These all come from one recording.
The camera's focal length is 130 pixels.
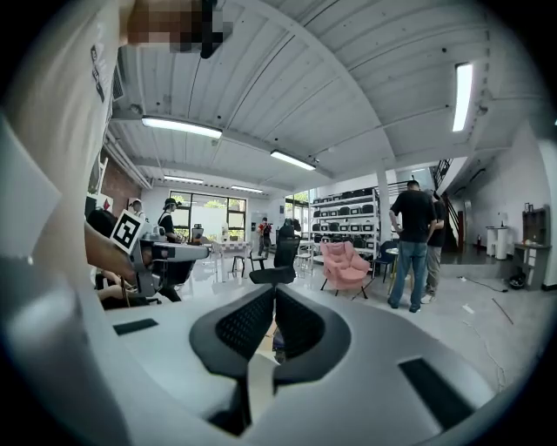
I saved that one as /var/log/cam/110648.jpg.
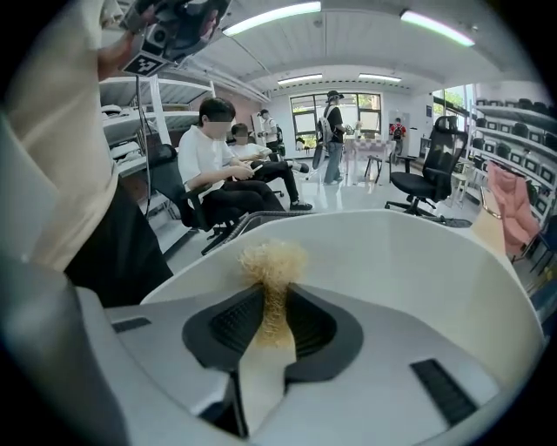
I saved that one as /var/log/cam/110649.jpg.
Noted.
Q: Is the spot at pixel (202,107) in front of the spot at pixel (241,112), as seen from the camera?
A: Yes
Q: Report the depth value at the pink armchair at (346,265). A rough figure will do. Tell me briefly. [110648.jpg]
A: Estimated at 2.0 metres.
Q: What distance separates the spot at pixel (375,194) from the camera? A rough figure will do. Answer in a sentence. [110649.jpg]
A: I'd estimate 1.8 metres.
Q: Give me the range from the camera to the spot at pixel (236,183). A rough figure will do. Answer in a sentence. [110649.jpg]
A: Its depth is about 1.1 metres.
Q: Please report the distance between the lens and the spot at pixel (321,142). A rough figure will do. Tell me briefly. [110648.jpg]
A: 2.4 metres, roughly.
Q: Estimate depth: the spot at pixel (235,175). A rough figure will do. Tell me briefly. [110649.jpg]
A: Somewhere near 0.8 metres.
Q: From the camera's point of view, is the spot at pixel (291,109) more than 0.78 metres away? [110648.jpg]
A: Yes
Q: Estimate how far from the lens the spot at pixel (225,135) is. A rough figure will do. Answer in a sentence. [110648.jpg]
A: The camera is 2.1 metres from the spot at pixel (225,135).
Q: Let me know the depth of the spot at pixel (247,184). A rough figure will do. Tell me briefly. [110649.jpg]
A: Roughly 1.1 metres.
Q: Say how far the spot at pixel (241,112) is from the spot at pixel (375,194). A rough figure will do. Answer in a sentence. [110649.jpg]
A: They're about 4.2 metres apart.
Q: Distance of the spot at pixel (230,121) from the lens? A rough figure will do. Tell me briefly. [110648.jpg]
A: Around 1.9 metres.
